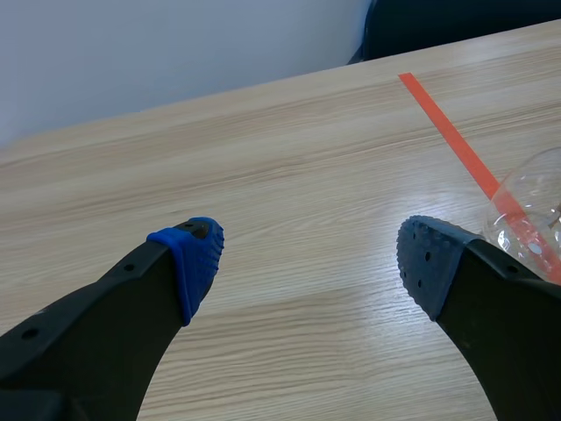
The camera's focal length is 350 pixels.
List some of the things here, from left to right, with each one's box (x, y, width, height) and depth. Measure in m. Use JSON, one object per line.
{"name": "dark chair", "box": [362, 0, 199, 61], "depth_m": 0.572}
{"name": "red tape strip", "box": [399, 73, 162, 212], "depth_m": 0.293}
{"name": "clear glass bowl", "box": [483, 147, 78, 136], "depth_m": 0.323}

